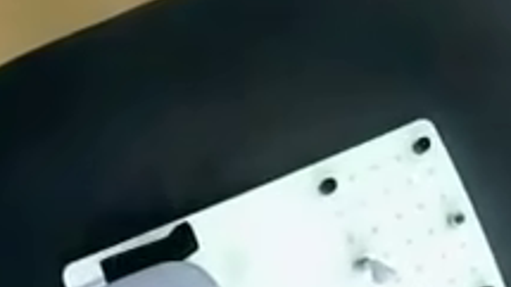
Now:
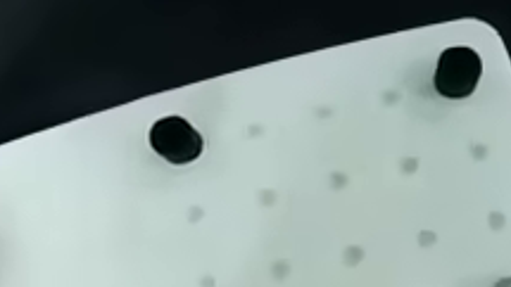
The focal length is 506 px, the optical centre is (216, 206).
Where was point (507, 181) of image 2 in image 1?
[447, 182]
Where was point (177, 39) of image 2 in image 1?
[306, 140]
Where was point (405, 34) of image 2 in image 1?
[402, 131]
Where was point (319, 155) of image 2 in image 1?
[382, 184]
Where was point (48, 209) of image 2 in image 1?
[273, 226]
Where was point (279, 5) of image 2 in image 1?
[347, 121]
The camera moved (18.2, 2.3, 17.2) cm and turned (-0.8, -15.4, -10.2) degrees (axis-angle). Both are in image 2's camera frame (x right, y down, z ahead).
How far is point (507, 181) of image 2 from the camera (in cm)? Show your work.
In image 1: (447, 182)
Lens distortion: too large to triangulate
Depth ≈ 12.0 cm
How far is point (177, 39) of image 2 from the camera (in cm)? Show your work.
In image 1: (306, 140)
Lens distortion: too large to triangulate
Depth ≈ 16.2 cm
